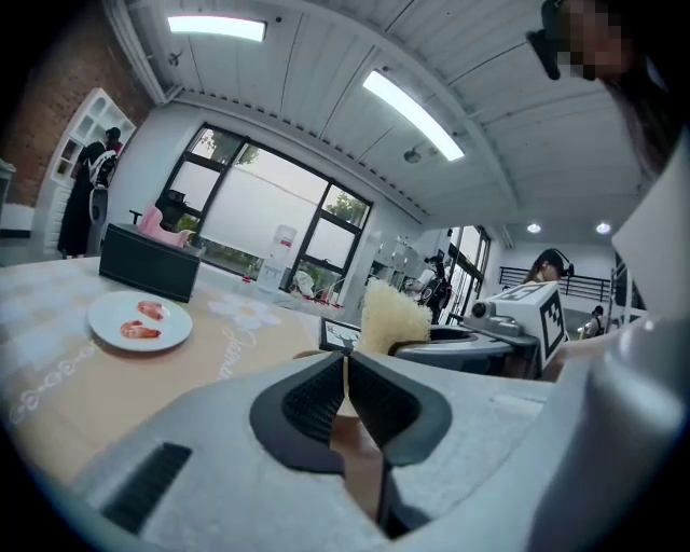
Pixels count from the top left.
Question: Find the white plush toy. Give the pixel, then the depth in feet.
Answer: I don't see the white plush toy anywhere in the frame.

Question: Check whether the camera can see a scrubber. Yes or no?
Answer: yes

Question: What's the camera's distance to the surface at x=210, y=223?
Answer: approx. 7.0 feet

